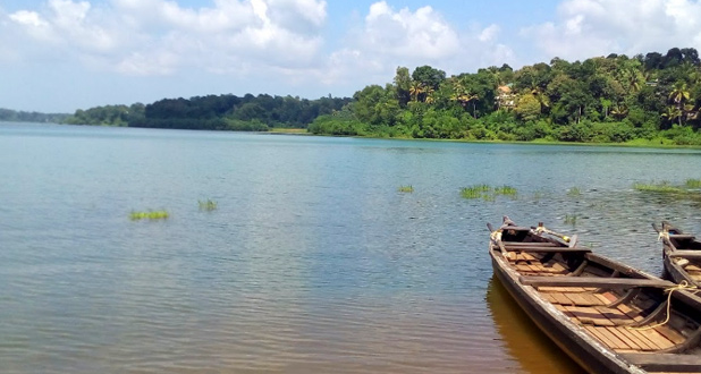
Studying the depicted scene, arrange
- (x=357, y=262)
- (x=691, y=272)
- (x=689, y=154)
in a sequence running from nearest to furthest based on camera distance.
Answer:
(x=691, y=272) < (x=357, y=262) < (x=689, y=154)

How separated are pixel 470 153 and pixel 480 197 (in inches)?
1474

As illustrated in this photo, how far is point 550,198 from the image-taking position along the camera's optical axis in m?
30.5

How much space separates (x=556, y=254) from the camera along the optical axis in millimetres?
14432

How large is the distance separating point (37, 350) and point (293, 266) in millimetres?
6646

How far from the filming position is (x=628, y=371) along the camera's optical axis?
6.63 m

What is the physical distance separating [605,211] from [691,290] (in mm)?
17090

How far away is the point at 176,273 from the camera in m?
14.2

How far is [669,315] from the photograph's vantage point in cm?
953

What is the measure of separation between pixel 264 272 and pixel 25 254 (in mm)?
5836

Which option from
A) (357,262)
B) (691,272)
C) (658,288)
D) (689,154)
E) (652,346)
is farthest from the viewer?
(689,154)

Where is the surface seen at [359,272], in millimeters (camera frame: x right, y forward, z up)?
(188, 14784, -1910)

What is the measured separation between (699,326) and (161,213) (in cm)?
1753

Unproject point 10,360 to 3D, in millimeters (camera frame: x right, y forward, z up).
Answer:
(-4574, 8856, -2344)

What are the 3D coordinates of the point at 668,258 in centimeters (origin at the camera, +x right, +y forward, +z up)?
(633, 1328, -144)

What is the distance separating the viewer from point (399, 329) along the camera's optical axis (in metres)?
10.6

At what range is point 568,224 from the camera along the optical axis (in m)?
22.5

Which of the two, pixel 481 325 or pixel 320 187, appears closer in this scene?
pixel 481 325

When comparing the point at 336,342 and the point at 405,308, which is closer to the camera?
the point at 336,342

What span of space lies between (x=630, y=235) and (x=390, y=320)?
12.4m

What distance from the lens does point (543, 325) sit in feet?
31.9

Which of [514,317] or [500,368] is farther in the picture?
[514,317]

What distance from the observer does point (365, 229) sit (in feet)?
68.9
